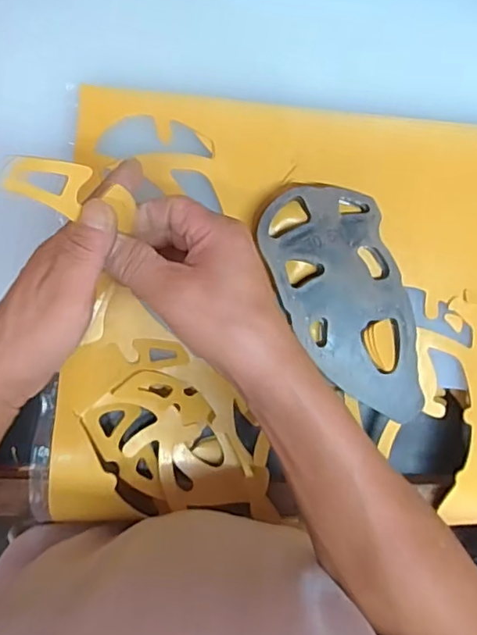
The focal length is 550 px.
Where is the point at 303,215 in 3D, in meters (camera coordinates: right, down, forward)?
(0.059, -0.093, 0.493)

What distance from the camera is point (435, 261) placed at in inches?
21.41

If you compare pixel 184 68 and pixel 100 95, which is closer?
pixel 100 95

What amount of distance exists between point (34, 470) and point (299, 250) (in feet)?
0.966

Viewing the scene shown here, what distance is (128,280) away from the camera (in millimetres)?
324

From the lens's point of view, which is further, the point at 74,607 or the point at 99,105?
the point at 99,105

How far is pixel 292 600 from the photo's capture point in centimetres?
33.6

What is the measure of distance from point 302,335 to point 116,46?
399 mm

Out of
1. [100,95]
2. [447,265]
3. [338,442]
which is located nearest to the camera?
[338,442]

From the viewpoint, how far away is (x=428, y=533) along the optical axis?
0.344m

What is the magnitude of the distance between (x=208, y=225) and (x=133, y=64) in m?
0.401

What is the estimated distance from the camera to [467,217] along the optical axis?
21.84 inches

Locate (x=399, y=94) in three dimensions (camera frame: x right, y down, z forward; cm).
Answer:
(21.4, -29.8, 72.3)

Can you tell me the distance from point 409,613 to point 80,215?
0.951 ft

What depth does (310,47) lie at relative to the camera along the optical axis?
0.708 m

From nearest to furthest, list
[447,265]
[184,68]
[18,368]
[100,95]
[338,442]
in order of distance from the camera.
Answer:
1. [18,368]
2. [338,442]
3. [100,95]
4. [447,265]
5. [184,68]

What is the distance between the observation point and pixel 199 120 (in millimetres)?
495

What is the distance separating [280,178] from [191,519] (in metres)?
0.308

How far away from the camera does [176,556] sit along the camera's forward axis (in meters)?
0.399

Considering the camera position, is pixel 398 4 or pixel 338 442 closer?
pixel 338 442

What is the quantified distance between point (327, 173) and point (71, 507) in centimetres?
38.3

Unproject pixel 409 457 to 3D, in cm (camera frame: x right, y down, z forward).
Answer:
(17.3, 14.1, 58.8)

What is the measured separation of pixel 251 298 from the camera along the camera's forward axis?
0.322m
